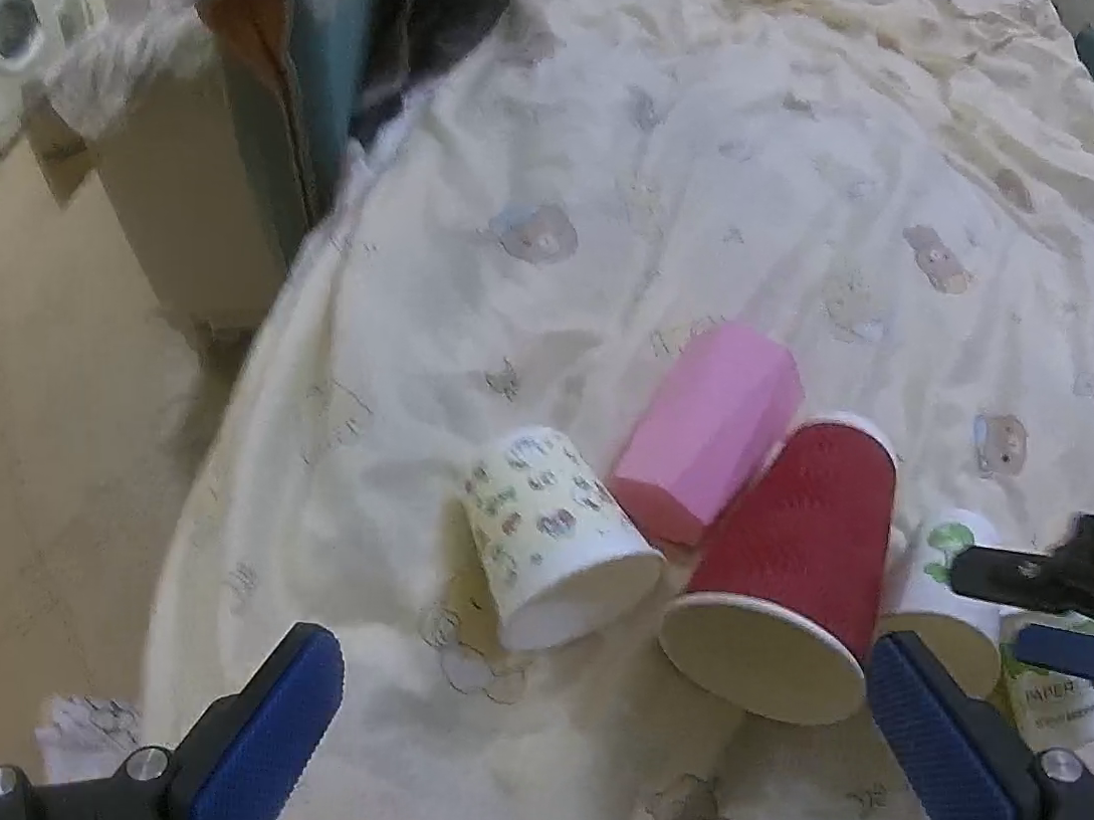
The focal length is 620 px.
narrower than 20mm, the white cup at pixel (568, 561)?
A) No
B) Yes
A) No
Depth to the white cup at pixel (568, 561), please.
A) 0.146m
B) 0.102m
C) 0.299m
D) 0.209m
D) 0.209m
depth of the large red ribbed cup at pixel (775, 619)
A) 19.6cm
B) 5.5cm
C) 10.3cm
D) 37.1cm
A) 19.6cm
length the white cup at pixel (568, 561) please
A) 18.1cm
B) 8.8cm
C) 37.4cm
B) 8.8cm
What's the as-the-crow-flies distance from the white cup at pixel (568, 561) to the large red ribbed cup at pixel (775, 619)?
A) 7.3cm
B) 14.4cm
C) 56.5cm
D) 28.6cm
A) 7.3cm
